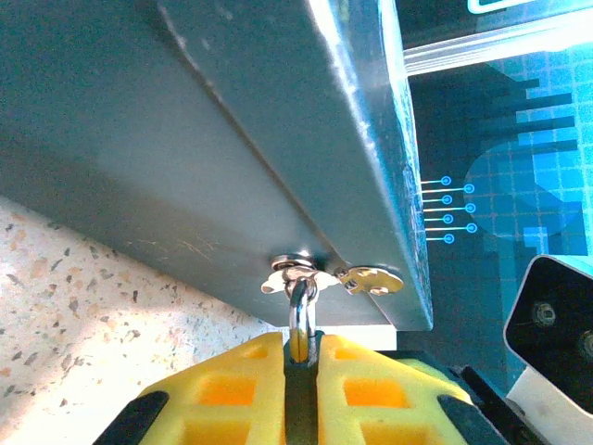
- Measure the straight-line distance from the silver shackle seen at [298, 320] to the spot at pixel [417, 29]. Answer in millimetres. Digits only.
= 743
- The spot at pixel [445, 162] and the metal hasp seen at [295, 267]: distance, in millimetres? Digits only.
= 678
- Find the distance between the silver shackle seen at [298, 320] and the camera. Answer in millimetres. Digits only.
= 84
